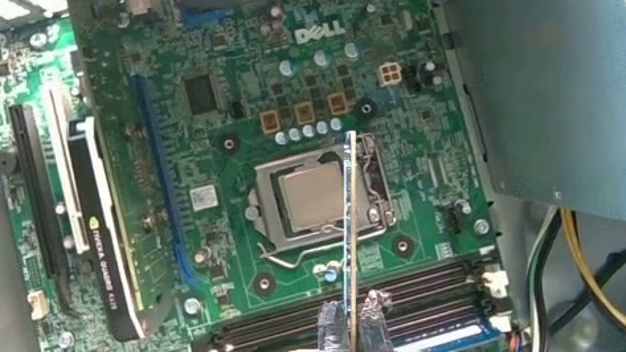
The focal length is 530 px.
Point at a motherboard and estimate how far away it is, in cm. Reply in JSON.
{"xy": [168, 142], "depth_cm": 27.8}
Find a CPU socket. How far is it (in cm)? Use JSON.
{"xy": [298, 192], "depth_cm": 27.3}
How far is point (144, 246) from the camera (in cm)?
21.9
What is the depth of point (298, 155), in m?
0.275
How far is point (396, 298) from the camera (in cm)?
27.2
